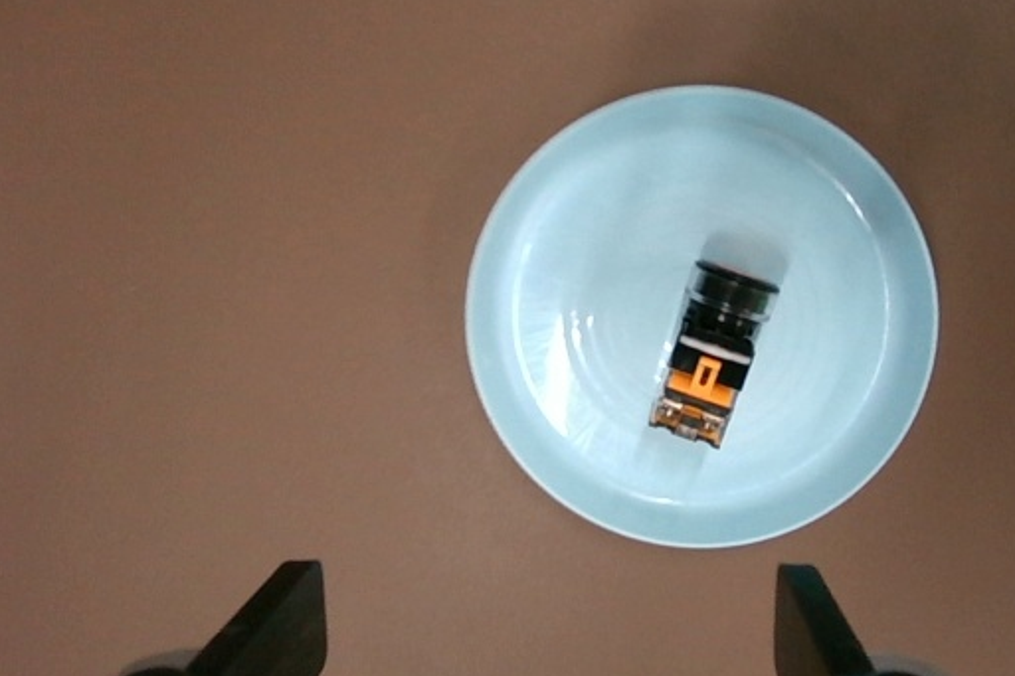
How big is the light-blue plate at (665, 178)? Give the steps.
True span ~ 18.5 cm
Edges: (467, 316), (936, 316)
Apparent span = 936 - 467 = 469 px
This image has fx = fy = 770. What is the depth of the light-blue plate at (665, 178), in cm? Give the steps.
Distance from the camera = focal length * true span / apparent span = 770 * 18.5 / 469 = 30.4 cm
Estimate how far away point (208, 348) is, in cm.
34.8
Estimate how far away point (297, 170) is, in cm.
33.0
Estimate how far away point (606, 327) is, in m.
0.319
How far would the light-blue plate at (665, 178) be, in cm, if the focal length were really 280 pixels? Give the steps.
Distance from the camera = focal length * true span / apparent span = 280 * 18.5 / 469 = 11.0 cm
